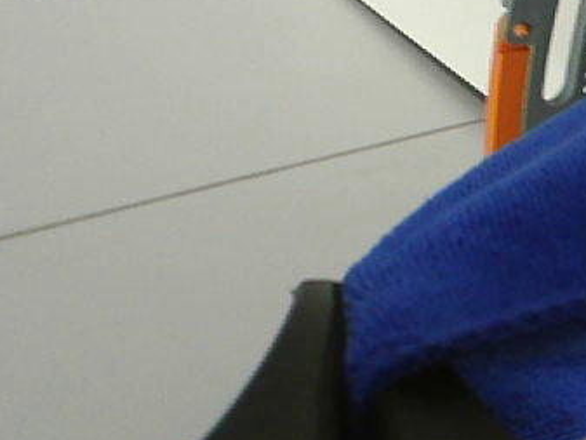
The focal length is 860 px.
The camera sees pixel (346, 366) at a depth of 10 cm.
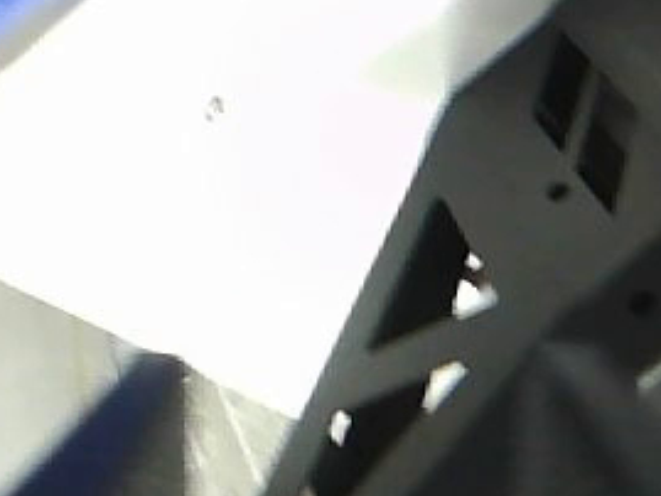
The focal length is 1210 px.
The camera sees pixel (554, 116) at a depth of 35 cm.
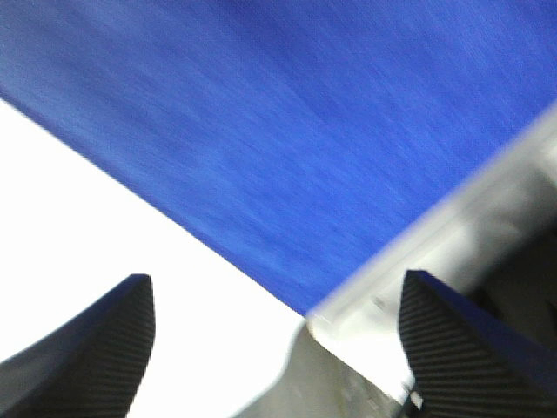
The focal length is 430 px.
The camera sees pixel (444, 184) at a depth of 23 cm.
